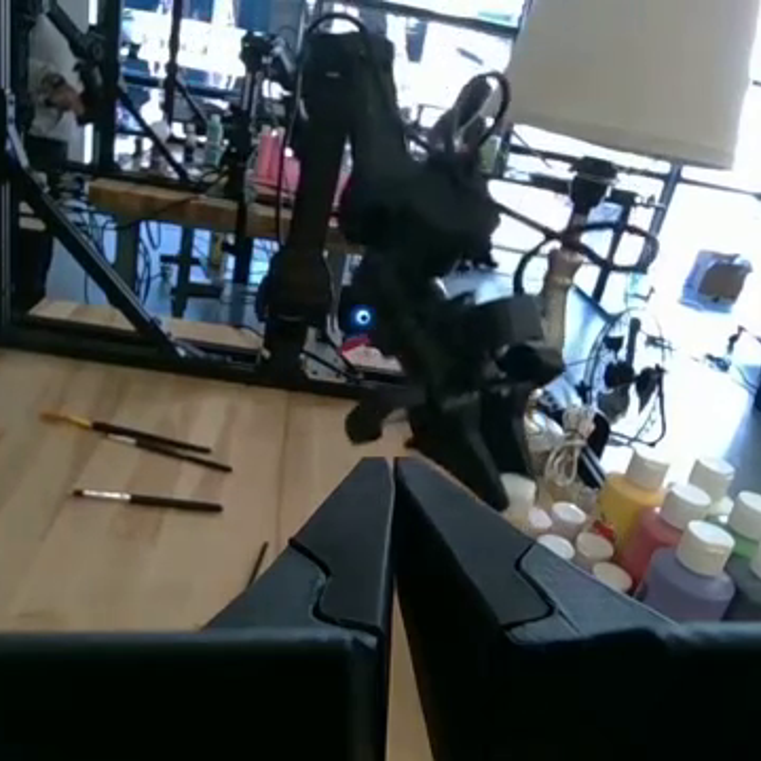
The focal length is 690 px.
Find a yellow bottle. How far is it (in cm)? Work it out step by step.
Position in the image: (630, 493)
Endpoints: (606, 520), (661, 461)
Span in pixels = sqrt((661 - 606)^2 + (520 - 461)^2) = 81 px
Physical span ≈ 5.9 cm
Depth = focal length * physical span / span in pixels = 690 * 5.9 / 81 = 50.3 cm
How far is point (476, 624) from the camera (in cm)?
6.5
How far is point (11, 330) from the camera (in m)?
0.841
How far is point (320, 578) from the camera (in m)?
0.067
